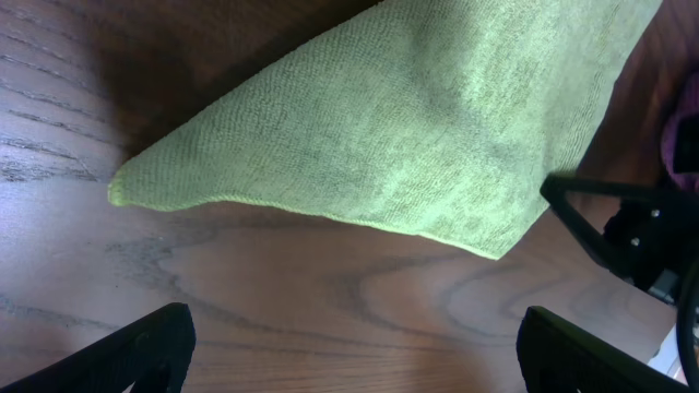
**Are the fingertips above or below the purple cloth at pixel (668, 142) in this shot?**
Below

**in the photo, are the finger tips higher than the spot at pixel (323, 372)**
Yes

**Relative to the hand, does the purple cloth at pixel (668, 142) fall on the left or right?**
Right

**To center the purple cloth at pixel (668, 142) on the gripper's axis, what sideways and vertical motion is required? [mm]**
Right by 321 mm; down by 35 mm

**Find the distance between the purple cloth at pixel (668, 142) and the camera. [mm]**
355 mm

